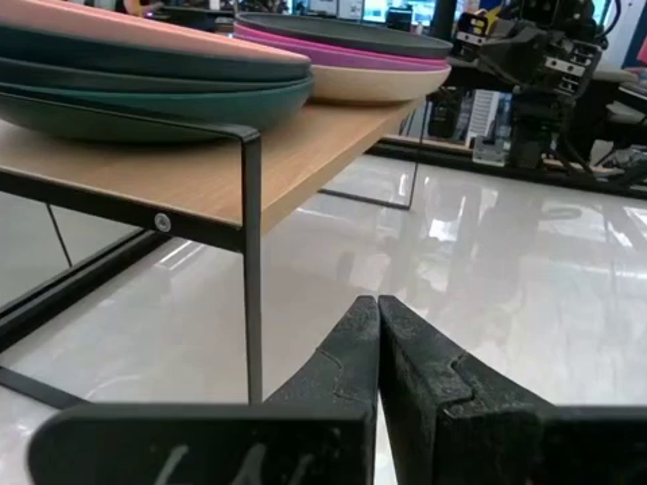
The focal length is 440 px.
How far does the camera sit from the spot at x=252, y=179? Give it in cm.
about 15.4 cm
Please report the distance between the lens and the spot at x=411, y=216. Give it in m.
about 0.541 m
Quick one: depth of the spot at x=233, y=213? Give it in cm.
about 16.9 cm
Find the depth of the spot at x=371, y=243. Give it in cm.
about 47.4 cm
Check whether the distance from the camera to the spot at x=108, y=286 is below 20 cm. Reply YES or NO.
NO
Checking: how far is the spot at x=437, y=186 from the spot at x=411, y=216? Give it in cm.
about 12.6 cm
